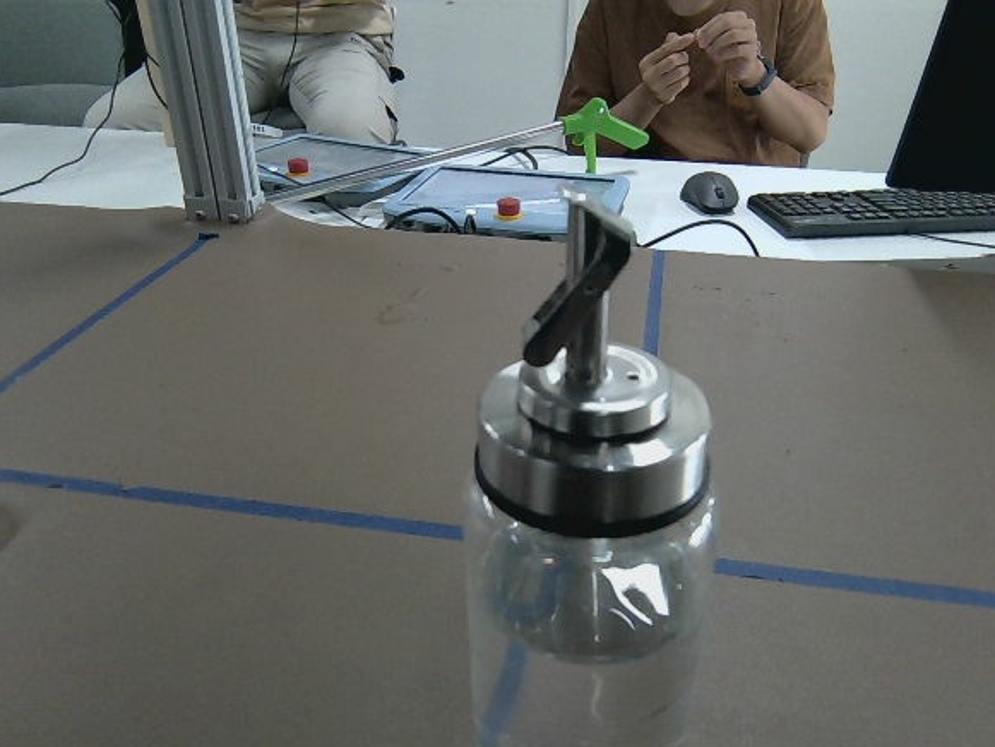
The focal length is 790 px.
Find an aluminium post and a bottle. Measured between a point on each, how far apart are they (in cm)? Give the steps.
Aluminium post: at (211, 103), depth ≈ 67.3 cm
Bottle: at (588, 585), depth ≈ 16.3 cm
Offset in the image plane ≈ 40.1 cm
Depth offset = 67.3 - 16.3 = 51.0 cm
Distance = √(offset in the image plane² + depth offset²) = √(40.1² + 51.0²) = 64.9 cm
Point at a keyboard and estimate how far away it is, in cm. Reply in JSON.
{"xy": [923, 209], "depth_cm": 107.2}
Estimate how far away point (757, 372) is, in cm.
52.1
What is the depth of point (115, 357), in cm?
52.8
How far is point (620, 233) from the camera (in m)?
0.148
